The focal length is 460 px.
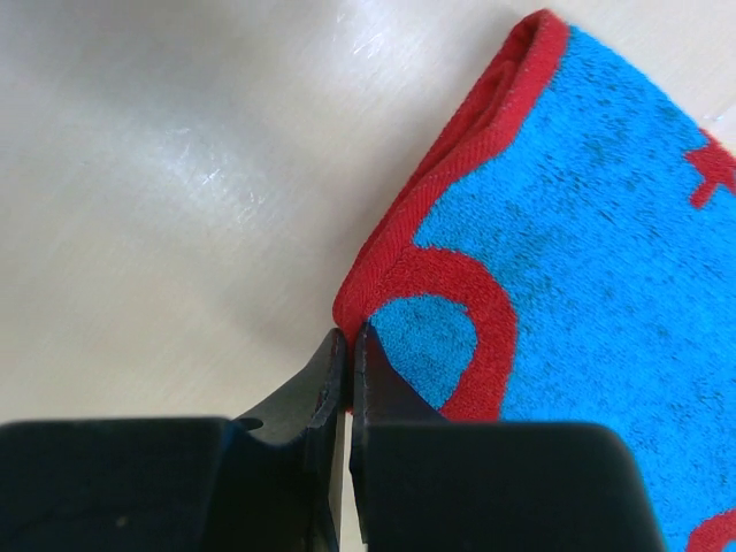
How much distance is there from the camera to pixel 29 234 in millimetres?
149

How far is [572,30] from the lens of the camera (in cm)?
12.7

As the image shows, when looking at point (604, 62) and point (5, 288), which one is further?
point (5, 288)

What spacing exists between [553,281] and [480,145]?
0.050 m

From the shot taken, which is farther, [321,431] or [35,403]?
[35,403]

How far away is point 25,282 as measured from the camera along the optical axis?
155 mm

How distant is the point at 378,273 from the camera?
144 mm

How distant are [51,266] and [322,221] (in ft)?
0.309

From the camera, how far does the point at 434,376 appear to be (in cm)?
15.4

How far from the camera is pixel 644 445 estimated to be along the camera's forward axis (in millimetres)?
169

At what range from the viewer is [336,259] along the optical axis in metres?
0.158

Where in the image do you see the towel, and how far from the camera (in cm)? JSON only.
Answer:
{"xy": [575, 230], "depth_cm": 14.3}

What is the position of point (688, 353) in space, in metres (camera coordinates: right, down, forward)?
(0.113, 0.026, 0.159)

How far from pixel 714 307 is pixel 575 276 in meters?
0.054

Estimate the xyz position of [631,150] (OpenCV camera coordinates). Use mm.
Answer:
(80, -39, 137)

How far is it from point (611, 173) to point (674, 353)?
0.071 metres

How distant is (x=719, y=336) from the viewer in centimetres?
15.8

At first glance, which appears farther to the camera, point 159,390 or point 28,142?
point 159,390
